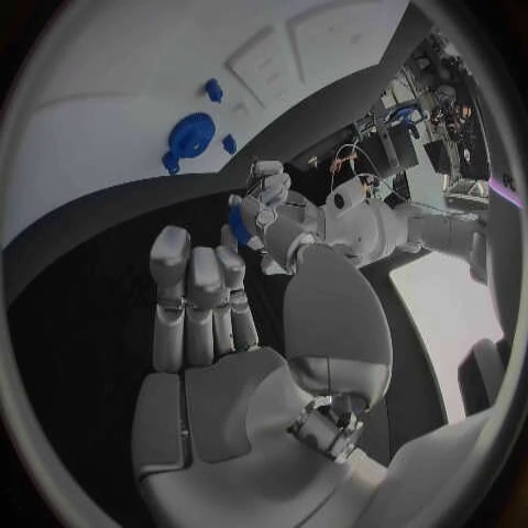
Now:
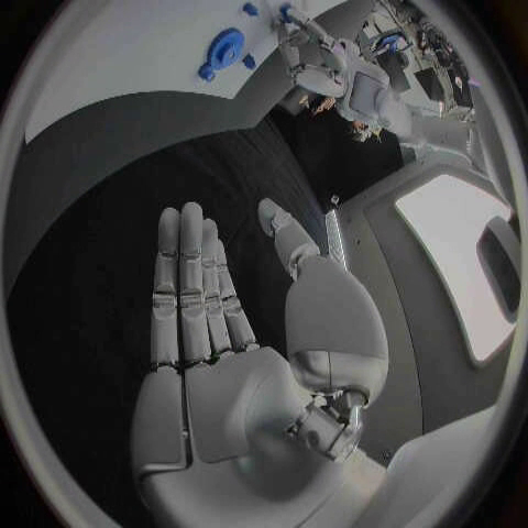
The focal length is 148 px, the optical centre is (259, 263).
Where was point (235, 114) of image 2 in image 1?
[227, 180]
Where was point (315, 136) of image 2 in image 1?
[319, 196]
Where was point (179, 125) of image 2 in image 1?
[155, 198]
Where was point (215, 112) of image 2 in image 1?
[199, 182]
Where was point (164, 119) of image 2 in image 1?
[134, 197]
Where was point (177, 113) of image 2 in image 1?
[150, 191]
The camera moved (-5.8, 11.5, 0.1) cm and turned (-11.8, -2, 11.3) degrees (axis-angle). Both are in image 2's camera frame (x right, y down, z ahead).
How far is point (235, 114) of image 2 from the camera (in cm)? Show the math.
Match in image 1: (227, 180)
Lens distortion: too large to triangulate
Depth by eye ≈ 38.5 cm
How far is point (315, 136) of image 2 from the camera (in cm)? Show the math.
Match in image 1: (319, 196)
Lens distortion: too large to triangulate
Depth by eye ≈ 182.5 cm
